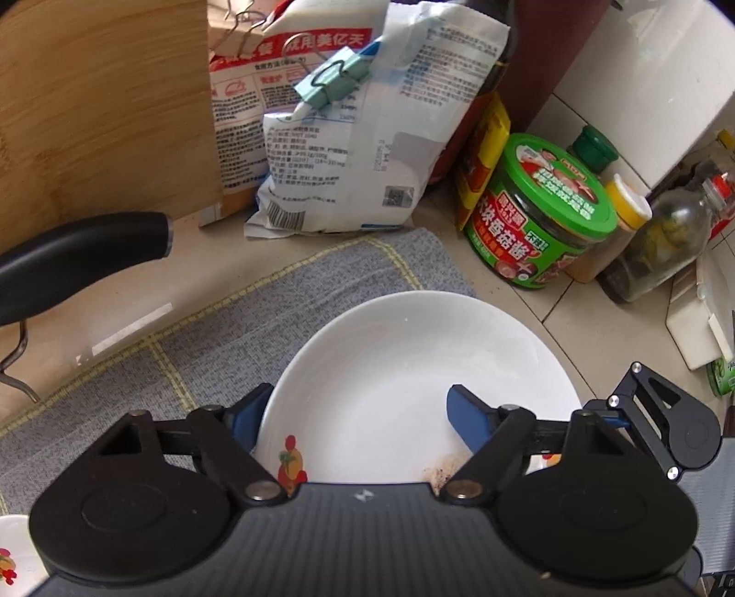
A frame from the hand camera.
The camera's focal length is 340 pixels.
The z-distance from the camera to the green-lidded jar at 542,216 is 19.1 centimeters.
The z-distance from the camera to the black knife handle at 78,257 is 9.2 centimeters.
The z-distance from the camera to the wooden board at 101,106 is 8.1 centimeters.
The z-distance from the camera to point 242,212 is 21.0 centimeters.
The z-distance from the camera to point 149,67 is 8.5 centimeters.
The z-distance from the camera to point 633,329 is 27.9 centimeters.
